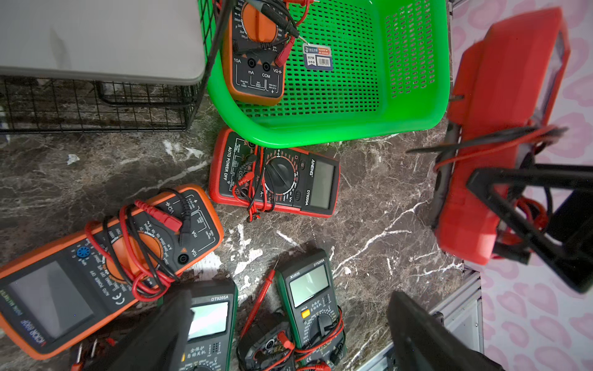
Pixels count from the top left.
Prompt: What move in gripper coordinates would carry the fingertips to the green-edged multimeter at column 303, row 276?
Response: right 2.1cm, down 15.8cm, forward 15.0cm

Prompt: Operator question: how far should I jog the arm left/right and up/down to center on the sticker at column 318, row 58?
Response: right 4.5cm, up 10.7cm

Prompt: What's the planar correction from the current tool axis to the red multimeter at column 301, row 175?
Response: right 1.7cm, down 3.1cm

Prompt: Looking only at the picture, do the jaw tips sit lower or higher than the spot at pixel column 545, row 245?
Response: lower

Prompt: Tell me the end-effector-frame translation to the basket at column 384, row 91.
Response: right 18.0cm, up 5.8cm, forward 36.4cm

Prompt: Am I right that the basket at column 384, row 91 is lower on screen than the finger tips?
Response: no

